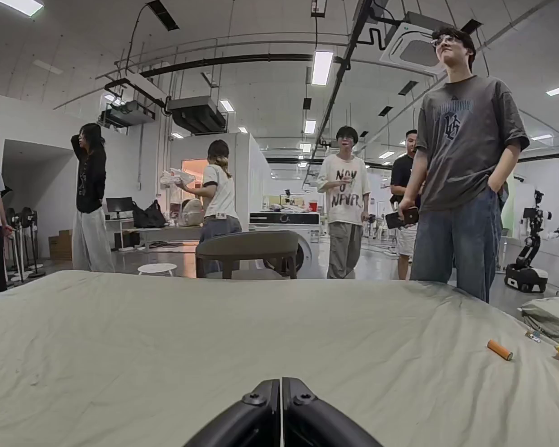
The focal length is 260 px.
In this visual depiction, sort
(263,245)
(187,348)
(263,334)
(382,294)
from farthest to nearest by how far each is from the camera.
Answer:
(263,245) → (382,294) → (263,334) → (187,348)

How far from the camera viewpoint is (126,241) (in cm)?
557.4

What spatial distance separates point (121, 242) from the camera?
537.4cm

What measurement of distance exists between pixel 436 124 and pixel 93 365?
4.828 feet

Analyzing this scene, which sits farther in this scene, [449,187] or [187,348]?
[449,187]

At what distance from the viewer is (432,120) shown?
1.038 meters

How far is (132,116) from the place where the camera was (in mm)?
5543

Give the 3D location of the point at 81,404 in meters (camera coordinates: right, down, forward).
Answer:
(-0.317, 0.262, 0.247)

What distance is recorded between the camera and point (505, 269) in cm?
369.6

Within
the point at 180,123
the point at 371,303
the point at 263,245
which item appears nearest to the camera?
the point at 371,303

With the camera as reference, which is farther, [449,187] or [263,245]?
[263,245]

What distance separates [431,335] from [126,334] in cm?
74.5

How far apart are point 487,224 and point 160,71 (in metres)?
5.647

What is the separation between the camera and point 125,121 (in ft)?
19.099

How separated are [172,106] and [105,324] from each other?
20.809ft

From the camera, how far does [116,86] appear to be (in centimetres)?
477.7

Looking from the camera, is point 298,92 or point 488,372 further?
point 298,92

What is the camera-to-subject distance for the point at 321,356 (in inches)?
17.56

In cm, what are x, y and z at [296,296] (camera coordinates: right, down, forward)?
(5.7, 24.2, 82.9)

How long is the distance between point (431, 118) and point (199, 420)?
1.394 m

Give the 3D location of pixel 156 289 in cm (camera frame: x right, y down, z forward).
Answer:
(-46.0, 23.2, 85.9)

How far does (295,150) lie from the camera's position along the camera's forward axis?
8.874 metres

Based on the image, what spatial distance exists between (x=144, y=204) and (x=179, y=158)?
5.642 ft
